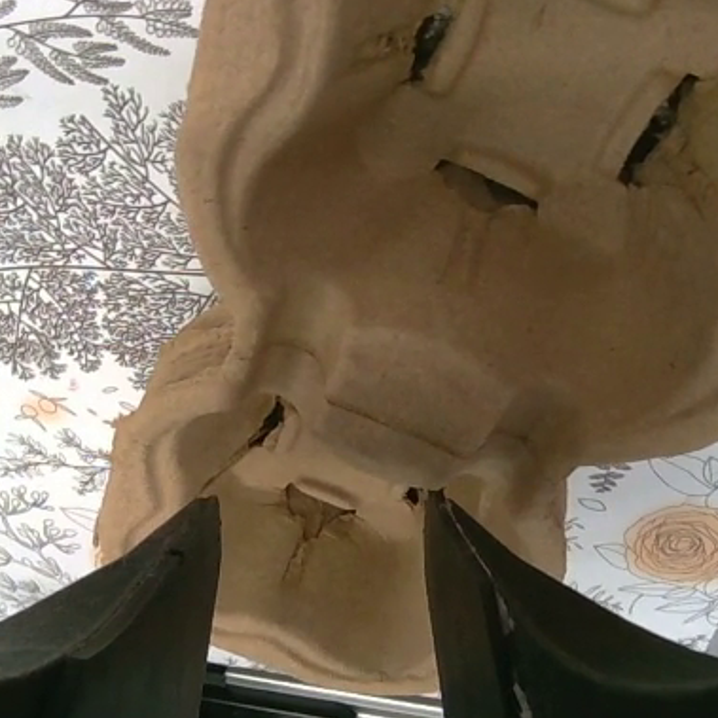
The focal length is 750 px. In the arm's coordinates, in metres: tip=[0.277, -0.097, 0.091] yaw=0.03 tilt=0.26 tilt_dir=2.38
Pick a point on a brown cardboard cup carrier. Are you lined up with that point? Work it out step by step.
Brown cardboard cup carrier: pixel (480, 241)
Going straight down, the gripper lands at: (377, 306)
Offset right in the picture ≈ 0.024 m
Offset up in the picture ≈ 0.044 m
Picture right, in the arm's axes = (cos(yaw), sin(yaw)) = (cos(0.03), sin(0.03)) = (1.000, 0.030)
Picture up, in the arm's axes = (-sin(yaw), cos(yaw)) = (-0.030, 1.000)
Move = offset right * picture right + offset up * picture up = 0.024 * (1.000, 0.030) + 0.044 * (-0.030, 1.000) = (0.023, 0.045) m
Goal = tip + move = (0.277, -0.097) + (0.023, 0.045) = (0.300, -0.052) m
Length of the move = sqrt(0.023^2 + 0.045^2) = 0.051 m
Lined up (within 0.02 m)? 0.051 >= 0.02, so no
